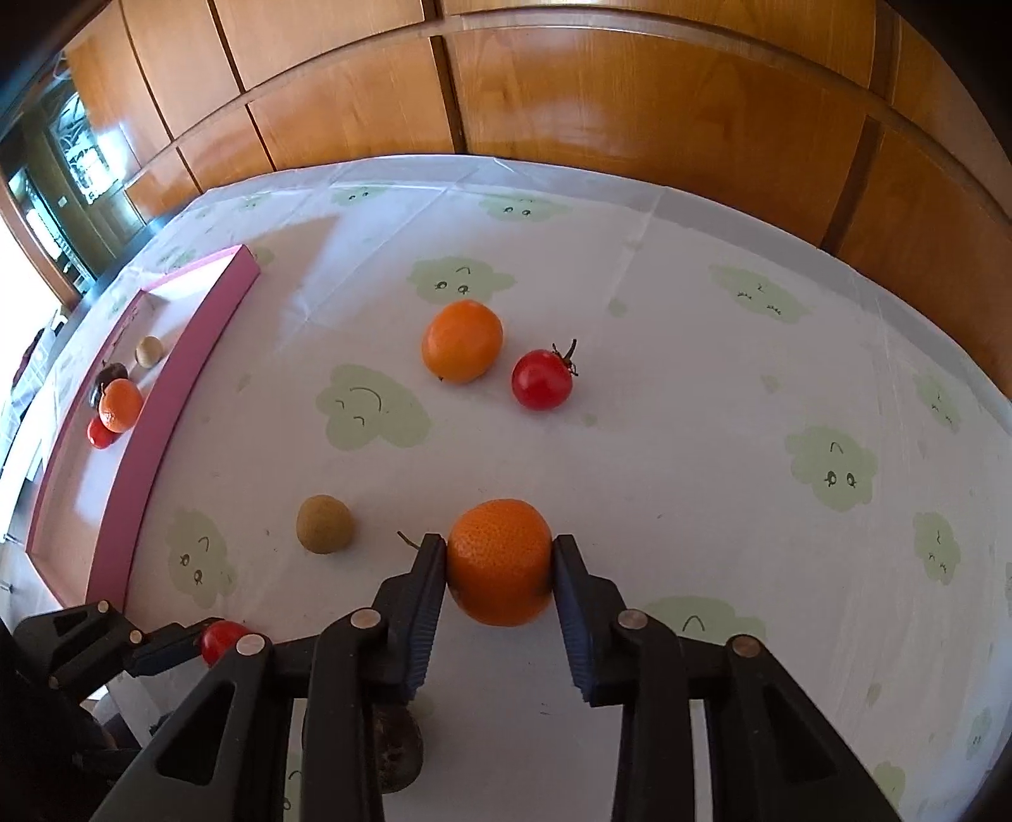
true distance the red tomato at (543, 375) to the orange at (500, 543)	7.9 centimeters.
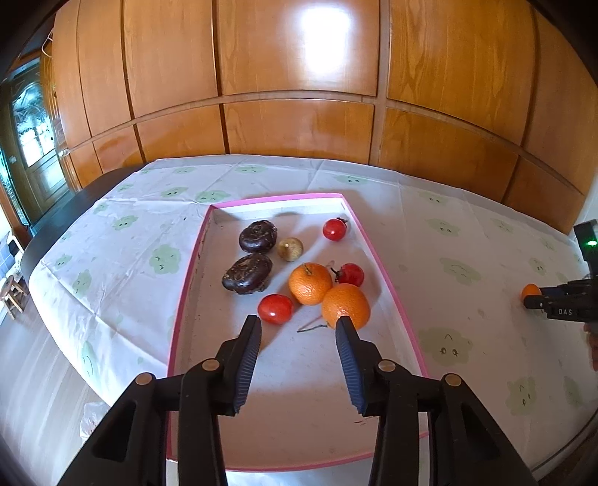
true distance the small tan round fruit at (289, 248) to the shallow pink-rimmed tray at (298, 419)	16.4 centimeters.
